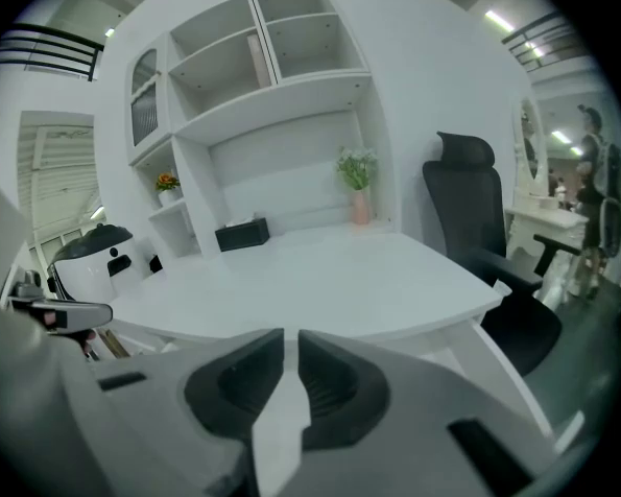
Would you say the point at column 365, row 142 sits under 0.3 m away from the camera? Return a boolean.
False

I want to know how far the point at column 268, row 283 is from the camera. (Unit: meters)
0.312 m

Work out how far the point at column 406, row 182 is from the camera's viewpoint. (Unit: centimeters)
65.5 cm

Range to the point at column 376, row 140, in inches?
18.8 in

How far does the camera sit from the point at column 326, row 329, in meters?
0.181 m

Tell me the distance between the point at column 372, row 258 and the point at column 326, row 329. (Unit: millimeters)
221 mm

